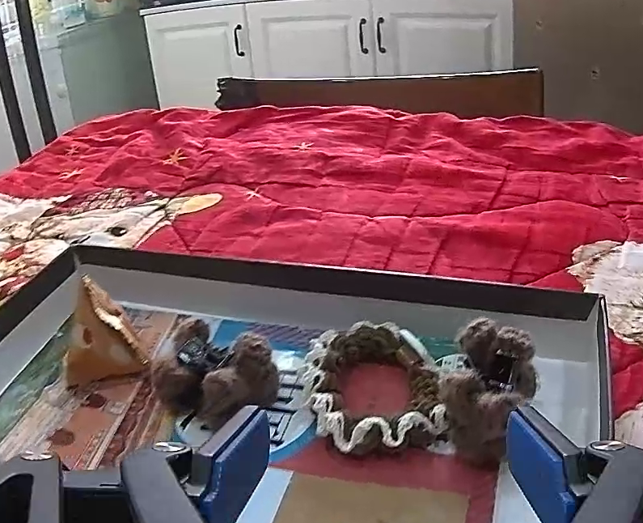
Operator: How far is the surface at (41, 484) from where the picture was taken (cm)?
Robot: Around 7.6 cm.
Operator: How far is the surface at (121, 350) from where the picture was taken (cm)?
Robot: Around 29.3 cm.
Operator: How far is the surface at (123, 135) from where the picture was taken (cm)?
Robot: Around 67.7 cm.
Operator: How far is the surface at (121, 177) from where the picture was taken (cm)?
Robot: Around 57.3 cm.
